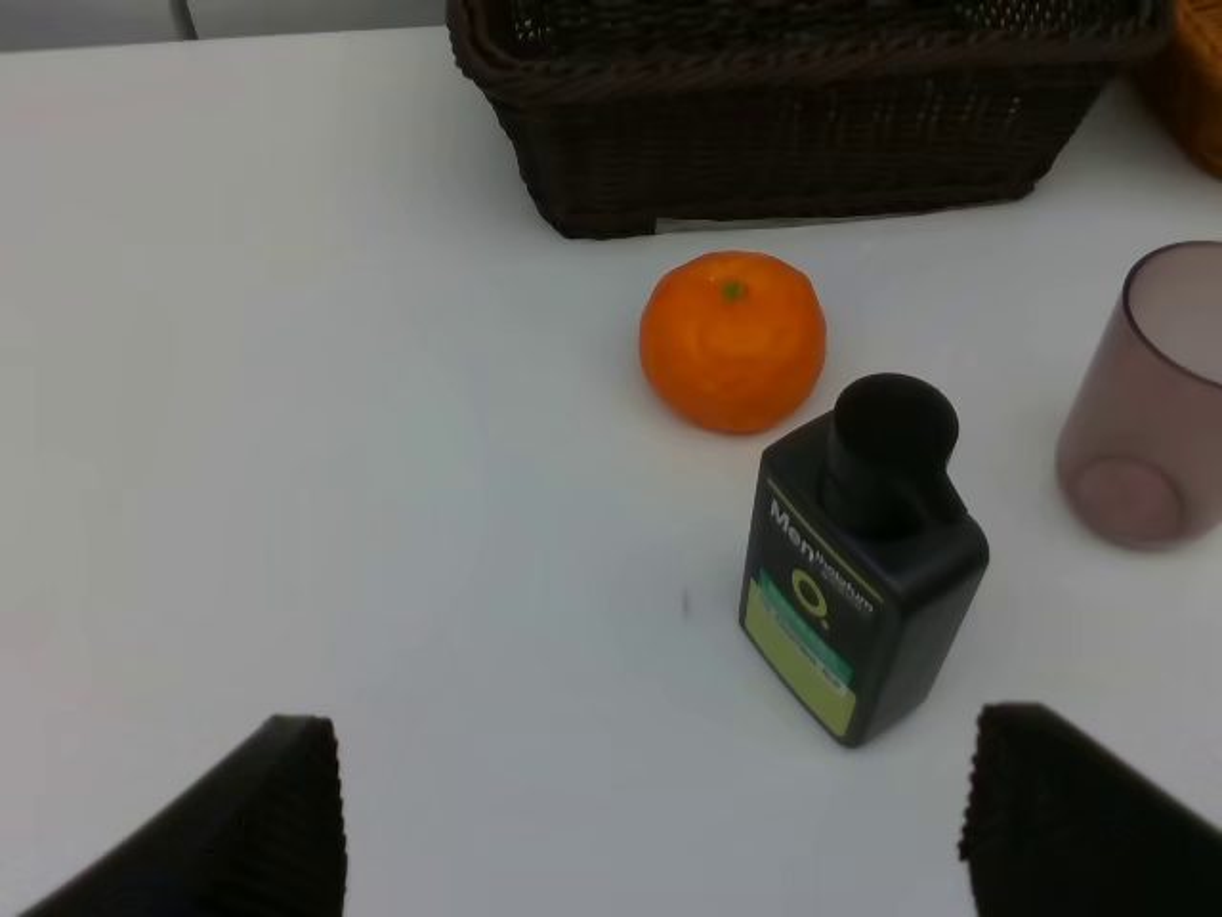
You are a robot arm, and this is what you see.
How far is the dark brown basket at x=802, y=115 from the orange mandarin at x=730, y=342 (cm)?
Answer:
Approx. 12 cm.
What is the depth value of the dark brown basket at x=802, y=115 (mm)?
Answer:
Approx. 484 mm.
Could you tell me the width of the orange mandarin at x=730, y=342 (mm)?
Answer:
Approx. 72 mm.
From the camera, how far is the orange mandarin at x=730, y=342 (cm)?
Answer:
Approx. 44 cm.
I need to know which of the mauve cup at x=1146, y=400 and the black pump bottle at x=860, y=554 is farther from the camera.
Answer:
The mauve cup.
